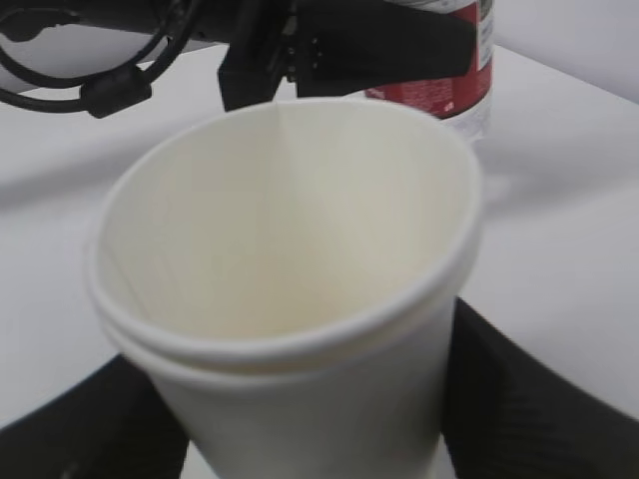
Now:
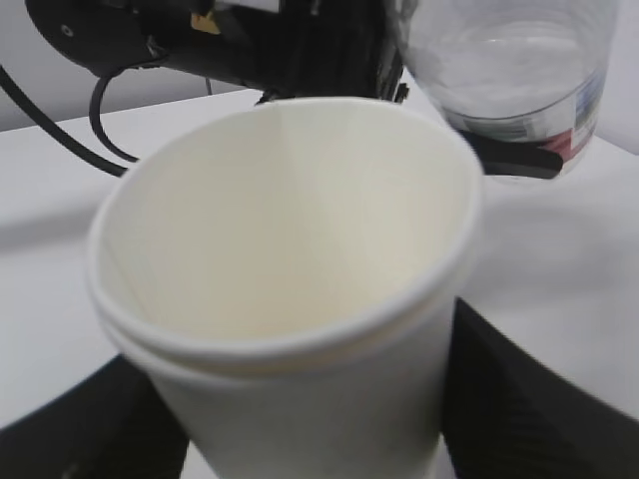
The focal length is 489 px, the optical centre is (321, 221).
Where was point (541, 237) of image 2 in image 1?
[494, 163]
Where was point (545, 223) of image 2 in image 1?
[498, 150]
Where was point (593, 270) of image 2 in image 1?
[540, 190]
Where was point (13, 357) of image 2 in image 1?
out of view
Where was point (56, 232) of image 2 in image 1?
[25, 192]
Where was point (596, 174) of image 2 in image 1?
[550, 102]
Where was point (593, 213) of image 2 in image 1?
[545, 138]
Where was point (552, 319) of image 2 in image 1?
[499, 236]
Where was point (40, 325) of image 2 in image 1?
[13, 278]
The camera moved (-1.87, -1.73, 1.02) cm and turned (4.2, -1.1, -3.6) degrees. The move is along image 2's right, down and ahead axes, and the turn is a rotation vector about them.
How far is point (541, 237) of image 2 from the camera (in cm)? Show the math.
Same point in image 1: (494, 163)
Lens distortion: small
Corrected for the turn = (494, 163) rotated by (-4.2, 1.1, 3.6) degrees = (506, 210)
Disparity in x = 506 - 541 = -35 px
Pixels from centre = 506 - 321 = 185 px
Depth = (focal length · move right - pixels from centre · move ahead) / disparity = (489 · (-1.87) - 185 · 1.02) / (-35) = (-914.43 - 188.7) / (-35) = -1103.13 / (-35) = 31.5 cm
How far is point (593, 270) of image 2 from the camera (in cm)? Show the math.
Same point in image 1: (540, 190)
Lens distortion: small
Corrected for the turn = (540, 190) rotated by (-4.2, 1.1, 3.6) degrees = (552, 240)
Disparity in x = 552 - 593 = -41 px
Pixels from centre = 552 - 321 = 231 px
Depth = (focal length · move right - pixels from centre · move ahead) / disparity = (489 · (-1.87) - 231 · 1.02) / (-41) = (-914.43 - 235.62) / (-41) = -1150.05 / (-41) = 28.0 cm
